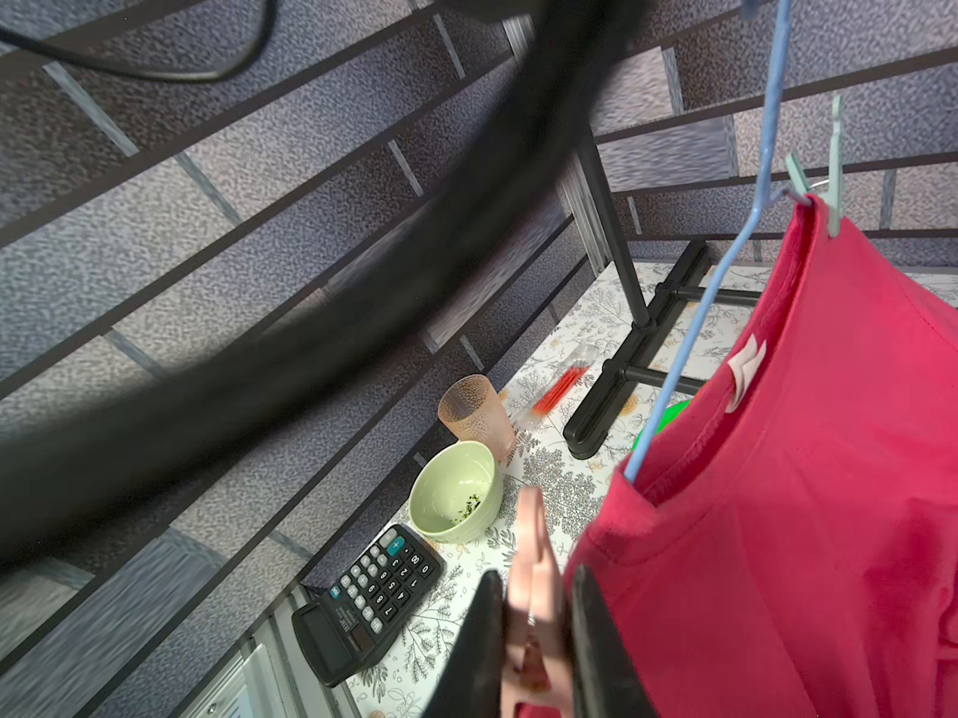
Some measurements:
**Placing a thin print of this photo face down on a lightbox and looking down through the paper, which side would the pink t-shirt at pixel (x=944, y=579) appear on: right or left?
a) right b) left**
b) left

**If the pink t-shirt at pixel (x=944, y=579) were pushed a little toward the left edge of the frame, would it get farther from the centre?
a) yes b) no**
b) no

